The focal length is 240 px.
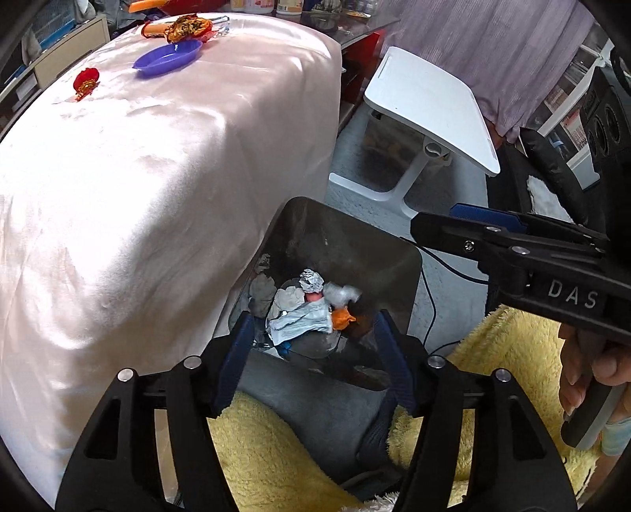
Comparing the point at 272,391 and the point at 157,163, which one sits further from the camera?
the point at 272,391

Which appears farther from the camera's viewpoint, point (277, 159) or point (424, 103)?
point (424, 103)

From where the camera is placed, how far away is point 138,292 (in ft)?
0.346

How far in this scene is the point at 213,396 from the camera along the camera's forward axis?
6.2cm

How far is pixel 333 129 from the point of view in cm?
29.4

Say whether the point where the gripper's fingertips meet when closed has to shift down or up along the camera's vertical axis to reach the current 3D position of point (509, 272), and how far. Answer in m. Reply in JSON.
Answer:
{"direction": "up", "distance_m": 0.028}

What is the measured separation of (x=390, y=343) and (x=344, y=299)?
37.0 cm

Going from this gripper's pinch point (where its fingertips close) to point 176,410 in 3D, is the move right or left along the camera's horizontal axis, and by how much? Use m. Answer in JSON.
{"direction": "left", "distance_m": 0.040}

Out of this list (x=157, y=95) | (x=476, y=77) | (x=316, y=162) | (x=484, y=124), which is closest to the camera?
(x=157, y=95)

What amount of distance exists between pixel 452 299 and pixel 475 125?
1.549ft

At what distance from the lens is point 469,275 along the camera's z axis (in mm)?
595

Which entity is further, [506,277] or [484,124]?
[484,124]

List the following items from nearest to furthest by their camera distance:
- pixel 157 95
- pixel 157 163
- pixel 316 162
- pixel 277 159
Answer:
pixel 157 163 → pixel 157 95 → pixel 277 159 → pixel 316 162

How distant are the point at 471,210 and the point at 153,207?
19.8 cm

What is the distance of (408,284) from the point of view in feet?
0.974

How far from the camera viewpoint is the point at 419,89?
472 millimetres

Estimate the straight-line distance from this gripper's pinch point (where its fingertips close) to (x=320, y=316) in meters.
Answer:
0.314

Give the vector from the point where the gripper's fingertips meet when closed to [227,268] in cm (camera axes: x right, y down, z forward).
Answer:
(-8.3, -2.1, 8.6)

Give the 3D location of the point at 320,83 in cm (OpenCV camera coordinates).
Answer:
(0.4, -17.8, 20.8)

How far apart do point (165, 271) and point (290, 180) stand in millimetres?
180

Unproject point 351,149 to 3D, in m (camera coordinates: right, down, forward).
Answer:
(0.104, -0.318, 0.682)

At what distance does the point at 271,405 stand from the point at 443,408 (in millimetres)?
438

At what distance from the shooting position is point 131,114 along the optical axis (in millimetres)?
123

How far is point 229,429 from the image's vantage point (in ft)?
0.838

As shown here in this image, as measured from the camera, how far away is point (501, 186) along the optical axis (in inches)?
26.19

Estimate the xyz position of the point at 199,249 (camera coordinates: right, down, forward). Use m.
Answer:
(-0.083, -0.003, 0.158)

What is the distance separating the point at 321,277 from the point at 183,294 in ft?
1.062
